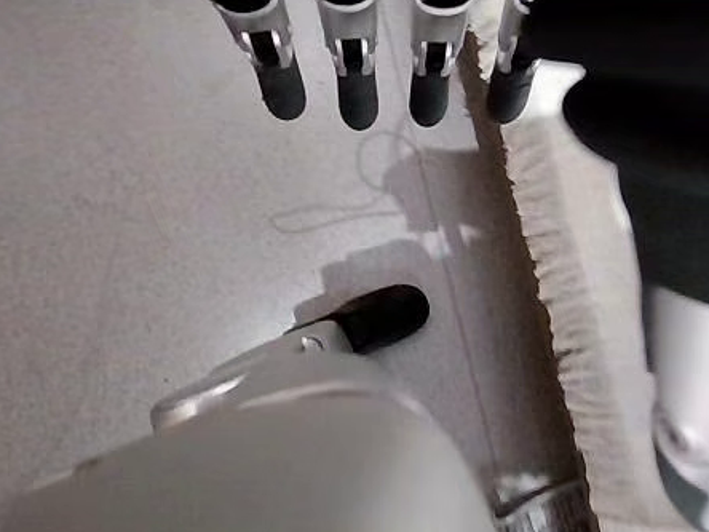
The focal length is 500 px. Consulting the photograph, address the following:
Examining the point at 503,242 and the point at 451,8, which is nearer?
the point at 451,8

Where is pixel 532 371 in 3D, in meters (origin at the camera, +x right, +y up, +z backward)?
(0.232, -0.137, -0.651)

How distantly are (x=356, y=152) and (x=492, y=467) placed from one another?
43.4cm

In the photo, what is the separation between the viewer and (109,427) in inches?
23.70

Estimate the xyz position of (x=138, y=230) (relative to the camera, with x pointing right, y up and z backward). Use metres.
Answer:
(-0.262, 0.043, -0.610)

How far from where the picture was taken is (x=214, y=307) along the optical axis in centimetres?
61.4

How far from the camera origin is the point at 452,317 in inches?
25.18

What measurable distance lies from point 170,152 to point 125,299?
0.611 feet

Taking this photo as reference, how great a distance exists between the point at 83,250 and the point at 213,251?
15.0 centimetres

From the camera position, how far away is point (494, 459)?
63.7 centimetres

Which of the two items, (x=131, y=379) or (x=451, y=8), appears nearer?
(x=451, y=8)

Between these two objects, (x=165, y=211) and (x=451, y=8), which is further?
(x=165, y=211)

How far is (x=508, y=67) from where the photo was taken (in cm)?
15.2

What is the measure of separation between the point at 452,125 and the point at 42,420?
24.14 inches

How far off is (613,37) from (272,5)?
0.09 m

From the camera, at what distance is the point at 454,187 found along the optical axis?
0.65 metres

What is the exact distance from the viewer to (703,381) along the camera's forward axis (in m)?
0.11

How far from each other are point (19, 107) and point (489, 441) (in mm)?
706

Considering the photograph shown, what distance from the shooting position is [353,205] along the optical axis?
63.0 cm

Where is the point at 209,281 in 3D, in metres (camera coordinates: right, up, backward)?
(-0.176, -0.019, -0.614)

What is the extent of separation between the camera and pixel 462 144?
64.8cm
